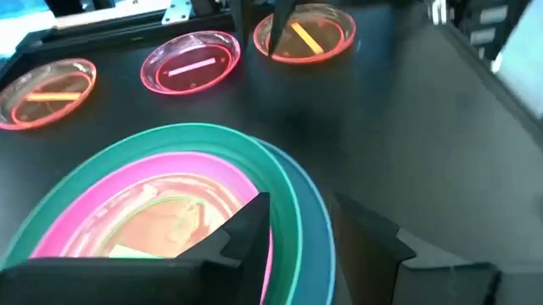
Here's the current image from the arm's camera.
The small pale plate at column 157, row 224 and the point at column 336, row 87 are 0.272 metres apart.
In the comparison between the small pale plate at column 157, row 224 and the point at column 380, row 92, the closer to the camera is the small pale plate at column 157, row 224.
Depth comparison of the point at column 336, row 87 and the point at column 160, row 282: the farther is the point at column 336, row 87.
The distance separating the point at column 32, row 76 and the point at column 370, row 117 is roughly 0.559 metres.
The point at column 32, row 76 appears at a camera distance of 0.471 metres.
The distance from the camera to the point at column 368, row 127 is 0.319 metres.
